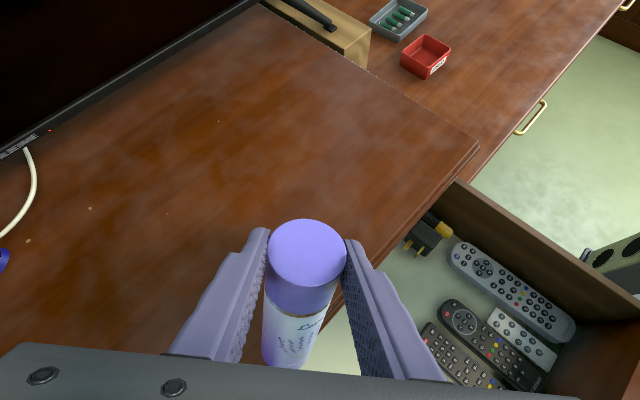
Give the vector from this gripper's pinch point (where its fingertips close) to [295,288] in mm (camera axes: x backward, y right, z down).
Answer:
(36, -3, 14)

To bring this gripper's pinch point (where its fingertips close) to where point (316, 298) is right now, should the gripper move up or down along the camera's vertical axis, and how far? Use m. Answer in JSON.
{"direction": "down", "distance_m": 0.022}

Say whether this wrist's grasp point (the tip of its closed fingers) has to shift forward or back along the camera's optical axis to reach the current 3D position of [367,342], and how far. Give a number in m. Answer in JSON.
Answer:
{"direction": "back", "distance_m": 0.087}

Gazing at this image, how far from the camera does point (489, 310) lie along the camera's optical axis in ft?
1.742

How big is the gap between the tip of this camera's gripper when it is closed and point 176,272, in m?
0.233

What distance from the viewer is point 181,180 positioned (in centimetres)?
42.5

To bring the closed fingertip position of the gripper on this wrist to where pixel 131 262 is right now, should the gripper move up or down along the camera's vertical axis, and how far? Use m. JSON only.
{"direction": "down", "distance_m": 0.041}

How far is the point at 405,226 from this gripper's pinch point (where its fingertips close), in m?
0.226

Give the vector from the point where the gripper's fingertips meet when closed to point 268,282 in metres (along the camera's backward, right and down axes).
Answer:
(0.017, -0.021, 0.016)

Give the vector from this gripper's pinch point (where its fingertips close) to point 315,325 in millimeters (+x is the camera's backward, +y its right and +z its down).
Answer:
(-12, 7, 52)

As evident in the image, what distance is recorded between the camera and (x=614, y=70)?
63.61 inches

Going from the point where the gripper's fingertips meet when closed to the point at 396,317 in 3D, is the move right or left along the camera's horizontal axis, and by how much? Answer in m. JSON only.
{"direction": "right", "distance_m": 0.038}

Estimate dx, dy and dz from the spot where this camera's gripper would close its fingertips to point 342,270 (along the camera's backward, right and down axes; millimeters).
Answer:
(28, 22, 6)

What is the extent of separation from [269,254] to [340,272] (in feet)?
0.132

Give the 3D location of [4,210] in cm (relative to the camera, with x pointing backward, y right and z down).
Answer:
(-41.0, -40.4, 1.3)

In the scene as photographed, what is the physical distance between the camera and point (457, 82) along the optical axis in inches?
25.80

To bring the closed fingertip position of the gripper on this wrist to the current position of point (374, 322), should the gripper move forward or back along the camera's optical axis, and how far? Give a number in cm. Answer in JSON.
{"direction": "back", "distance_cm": 8.9}

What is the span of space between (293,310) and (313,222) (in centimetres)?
5.3

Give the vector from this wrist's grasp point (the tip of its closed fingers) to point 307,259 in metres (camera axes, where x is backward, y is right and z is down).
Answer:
(0.027, 0.003, 0.000)
